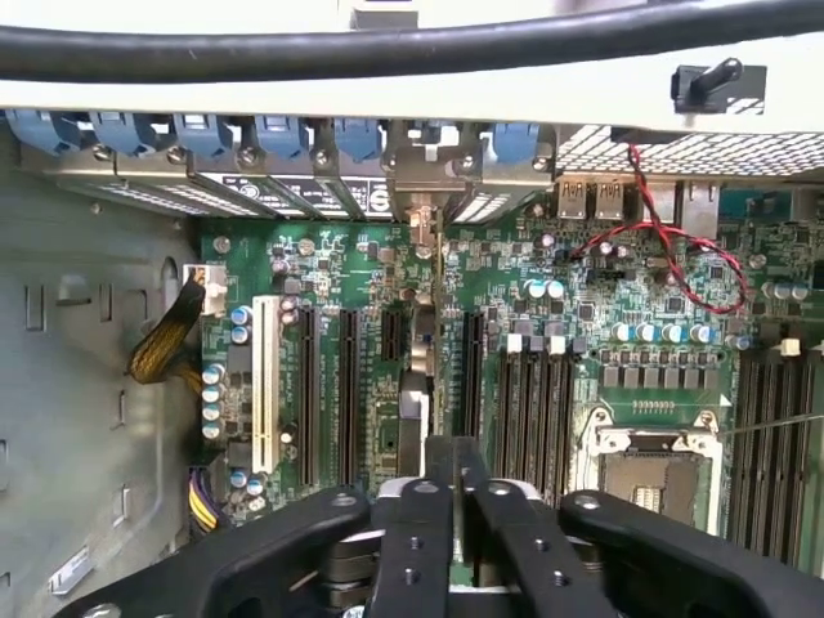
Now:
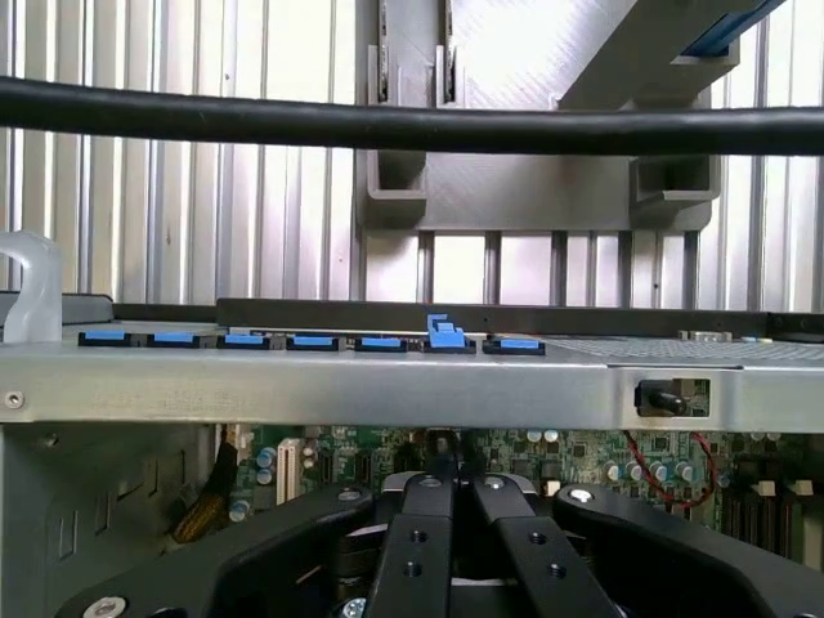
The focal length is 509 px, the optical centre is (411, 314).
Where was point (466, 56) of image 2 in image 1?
out of view
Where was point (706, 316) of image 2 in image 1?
hidden
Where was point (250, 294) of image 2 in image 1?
hidden
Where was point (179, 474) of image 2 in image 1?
[141, 313]
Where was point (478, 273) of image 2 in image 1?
hidden
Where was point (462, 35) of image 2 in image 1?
out of view
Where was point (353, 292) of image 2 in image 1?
hidden
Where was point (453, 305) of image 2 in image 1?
hidden
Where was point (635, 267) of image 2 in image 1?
hidden
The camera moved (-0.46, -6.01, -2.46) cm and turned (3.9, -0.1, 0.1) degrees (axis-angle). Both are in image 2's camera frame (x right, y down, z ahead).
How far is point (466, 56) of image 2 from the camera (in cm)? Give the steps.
Match in image 1: out of view, so can't triangulate
Estimated depth ≈ 29.3 cm
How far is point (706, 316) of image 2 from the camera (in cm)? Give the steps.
Match in image 1: hidden, so can't triangulate
Estimated depth ≈ 28.2 cm
